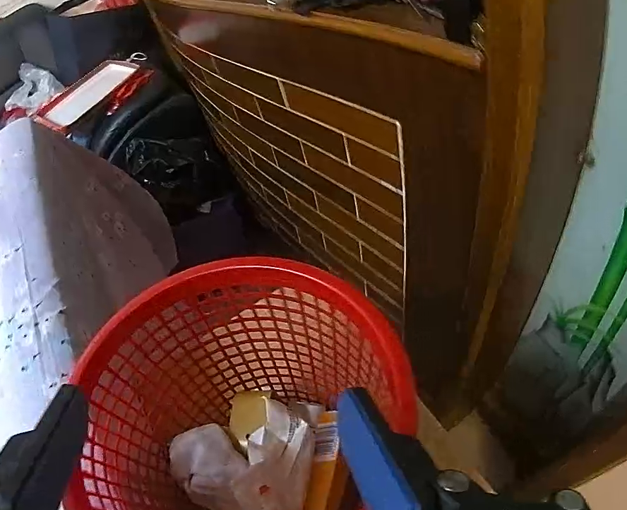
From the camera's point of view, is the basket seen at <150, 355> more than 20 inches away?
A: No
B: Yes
A: No
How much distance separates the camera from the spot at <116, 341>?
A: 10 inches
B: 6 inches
A: 10 inches
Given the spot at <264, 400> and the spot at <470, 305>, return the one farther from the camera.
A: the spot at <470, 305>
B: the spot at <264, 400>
A: the spot at <470, 305>
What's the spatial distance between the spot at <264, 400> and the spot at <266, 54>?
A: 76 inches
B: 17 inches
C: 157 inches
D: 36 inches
B: 17 inches
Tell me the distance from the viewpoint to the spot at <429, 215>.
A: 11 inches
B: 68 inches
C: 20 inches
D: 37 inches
C: 20 inches
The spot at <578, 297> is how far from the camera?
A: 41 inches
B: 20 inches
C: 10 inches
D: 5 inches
B: 20 inches
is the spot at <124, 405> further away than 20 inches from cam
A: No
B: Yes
A: No
